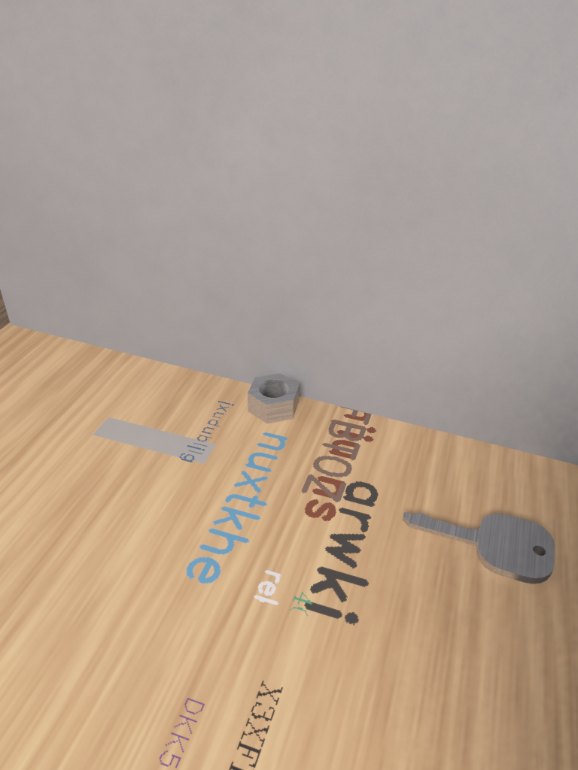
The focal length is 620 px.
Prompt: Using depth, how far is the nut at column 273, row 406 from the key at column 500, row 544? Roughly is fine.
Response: 4in

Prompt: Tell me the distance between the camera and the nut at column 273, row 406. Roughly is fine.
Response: 10in

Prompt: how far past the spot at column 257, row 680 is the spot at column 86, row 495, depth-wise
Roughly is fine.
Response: 2in

